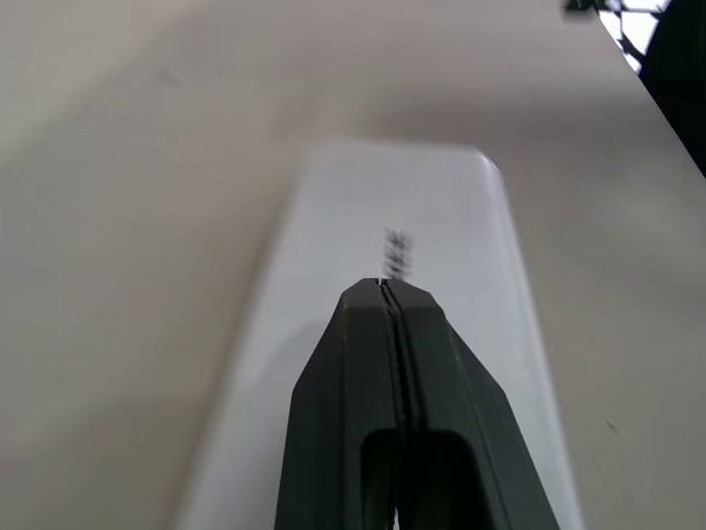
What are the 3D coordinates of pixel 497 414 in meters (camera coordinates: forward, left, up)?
(0.063, -0.020, -0.021)

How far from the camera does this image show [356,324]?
0.232 ft

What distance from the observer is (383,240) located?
136 millimetres

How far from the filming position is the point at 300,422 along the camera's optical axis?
0.206 feet

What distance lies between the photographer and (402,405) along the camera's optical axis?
6.1 centimetres

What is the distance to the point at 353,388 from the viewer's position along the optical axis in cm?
6.0

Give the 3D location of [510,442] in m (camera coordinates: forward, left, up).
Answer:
(0.060, -0.021, -0.024)

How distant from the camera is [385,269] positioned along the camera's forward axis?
12.7 cm

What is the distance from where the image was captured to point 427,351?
0.218 ft

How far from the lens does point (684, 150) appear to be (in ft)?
0.893

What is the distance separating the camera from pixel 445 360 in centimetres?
6.6

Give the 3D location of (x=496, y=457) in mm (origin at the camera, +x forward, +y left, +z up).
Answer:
(58, -18, -25)
